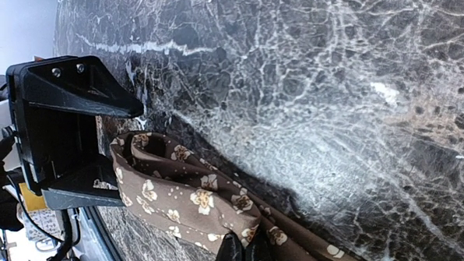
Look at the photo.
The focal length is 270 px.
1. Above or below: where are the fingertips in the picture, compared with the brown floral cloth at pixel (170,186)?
below
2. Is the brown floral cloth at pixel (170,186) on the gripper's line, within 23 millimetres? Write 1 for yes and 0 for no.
0
